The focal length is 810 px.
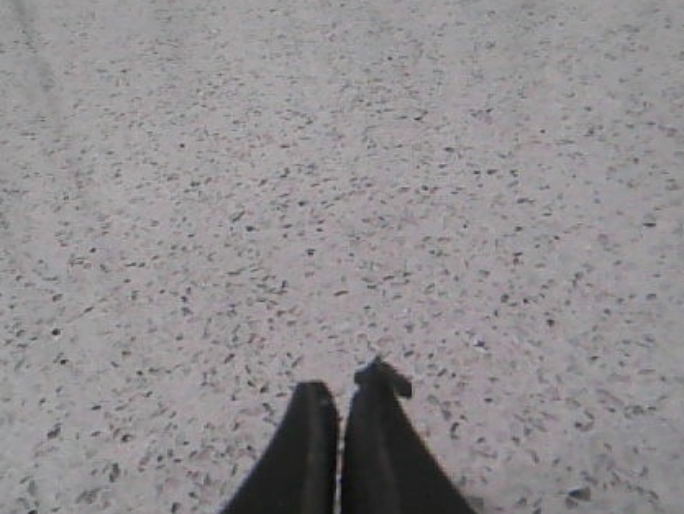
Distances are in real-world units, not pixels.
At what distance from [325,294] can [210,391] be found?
0.126 ft

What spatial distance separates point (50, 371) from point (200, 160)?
0.303 feet

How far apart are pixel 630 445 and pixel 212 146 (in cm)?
16.4

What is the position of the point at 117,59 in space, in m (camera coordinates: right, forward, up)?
(-0.093, 0.333, 0.082)

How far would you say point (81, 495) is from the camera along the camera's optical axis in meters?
0.167

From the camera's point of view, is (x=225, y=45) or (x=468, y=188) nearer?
(x=468, y=188)

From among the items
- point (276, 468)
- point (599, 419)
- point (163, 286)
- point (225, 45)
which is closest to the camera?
point (276, 468)

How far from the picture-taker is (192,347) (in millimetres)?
195

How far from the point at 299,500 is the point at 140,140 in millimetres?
215

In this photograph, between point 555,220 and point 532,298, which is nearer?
point 532,298

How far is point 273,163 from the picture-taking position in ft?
0.837

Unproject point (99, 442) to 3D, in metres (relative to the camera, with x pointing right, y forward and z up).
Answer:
(-0.052, 0.176, -0.039)

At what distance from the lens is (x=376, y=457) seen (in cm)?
9.2

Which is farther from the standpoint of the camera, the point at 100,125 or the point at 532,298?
the point at 100,125

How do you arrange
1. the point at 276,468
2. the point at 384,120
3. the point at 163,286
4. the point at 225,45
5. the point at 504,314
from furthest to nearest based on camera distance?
the point at 225,45, the point at 384,120, the point at 163,286, the point at 504,314, the point at 276,468

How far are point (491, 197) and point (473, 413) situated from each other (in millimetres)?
76

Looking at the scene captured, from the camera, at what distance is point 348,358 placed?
0.186 m

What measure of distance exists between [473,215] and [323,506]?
0.146 metres

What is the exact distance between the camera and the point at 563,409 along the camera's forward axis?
0.168m

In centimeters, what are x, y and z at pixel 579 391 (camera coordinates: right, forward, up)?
(4.9, 17.1, -2.8)

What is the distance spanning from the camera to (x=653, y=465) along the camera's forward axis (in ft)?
0.510

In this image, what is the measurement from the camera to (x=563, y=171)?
0.232 m

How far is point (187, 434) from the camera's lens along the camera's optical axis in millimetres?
175
